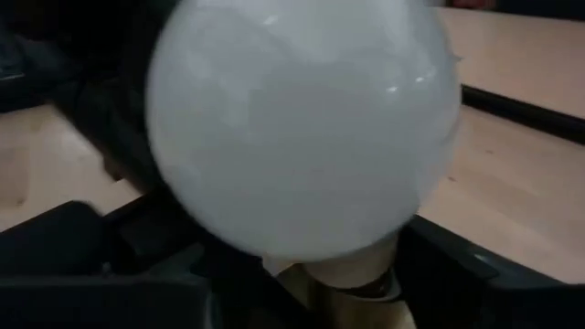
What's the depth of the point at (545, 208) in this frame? roughly 0.210 m
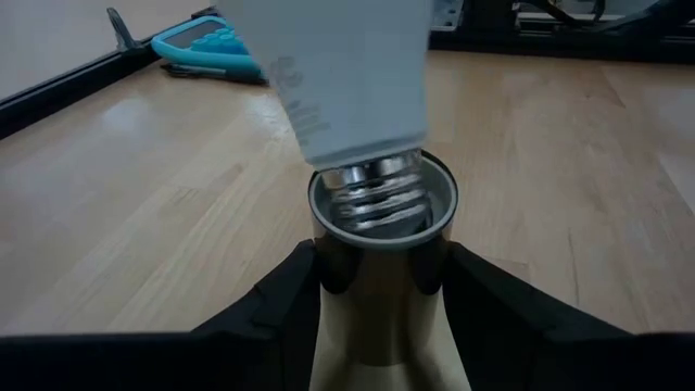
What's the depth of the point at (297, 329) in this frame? roughly 0.071 m
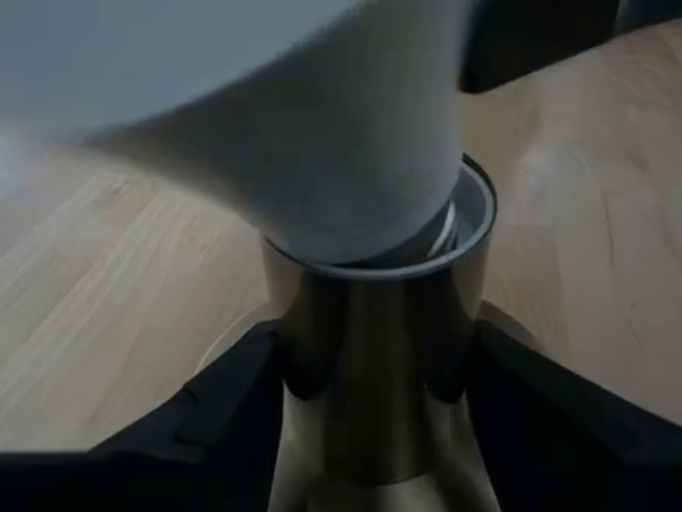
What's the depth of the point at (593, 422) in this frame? roughly 0.065 m
